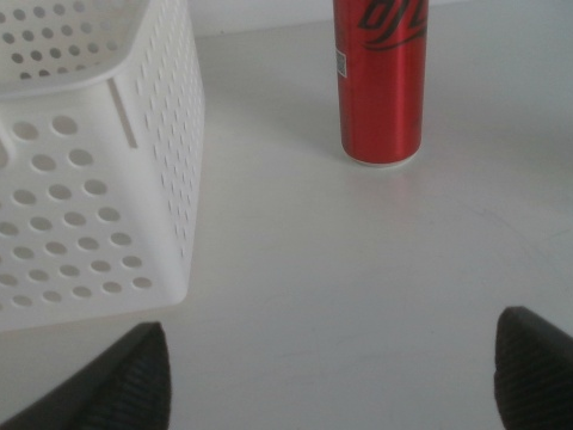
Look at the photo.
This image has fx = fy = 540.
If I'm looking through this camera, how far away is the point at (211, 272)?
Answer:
323mm
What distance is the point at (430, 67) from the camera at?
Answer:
487mm
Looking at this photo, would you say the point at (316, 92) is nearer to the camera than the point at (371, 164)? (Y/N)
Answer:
N
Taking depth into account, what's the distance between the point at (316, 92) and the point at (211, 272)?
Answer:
225mm
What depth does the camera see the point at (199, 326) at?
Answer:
292mm
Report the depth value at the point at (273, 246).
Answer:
332mm
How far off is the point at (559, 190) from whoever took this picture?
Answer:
332mm
